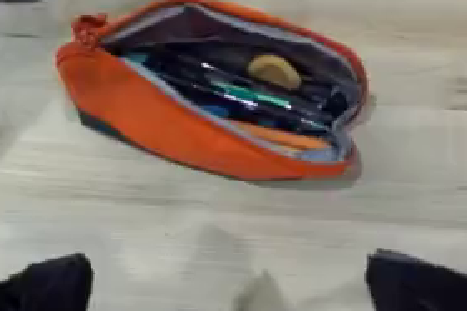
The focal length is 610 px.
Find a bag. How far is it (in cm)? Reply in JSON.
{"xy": [130, 103], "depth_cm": 43.1}
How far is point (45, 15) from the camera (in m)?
0.513
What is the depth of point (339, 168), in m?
0.418
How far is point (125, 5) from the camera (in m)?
0.506
